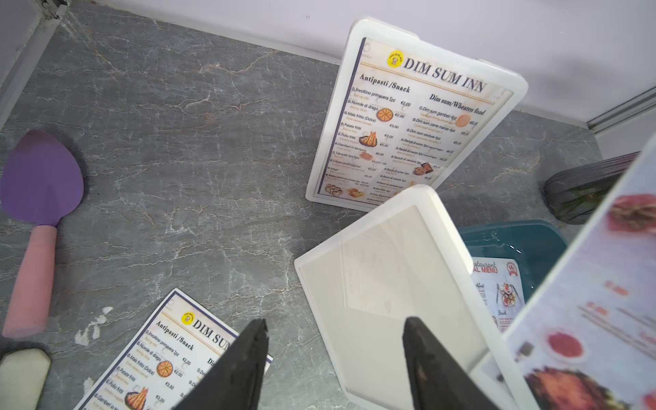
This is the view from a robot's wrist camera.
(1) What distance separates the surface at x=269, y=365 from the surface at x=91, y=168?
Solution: About 316 mm
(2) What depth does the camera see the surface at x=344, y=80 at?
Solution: About 207 mm
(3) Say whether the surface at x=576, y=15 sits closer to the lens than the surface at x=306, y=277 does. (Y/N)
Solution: N
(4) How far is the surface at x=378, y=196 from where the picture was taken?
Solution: About 330 mm
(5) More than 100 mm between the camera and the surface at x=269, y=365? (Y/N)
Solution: Y
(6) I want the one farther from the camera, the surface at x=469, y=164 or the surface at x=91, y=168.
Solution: The surface at x=469, y=164
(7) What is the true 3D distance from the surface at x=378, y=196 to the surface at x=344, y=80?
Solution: About 165 mm
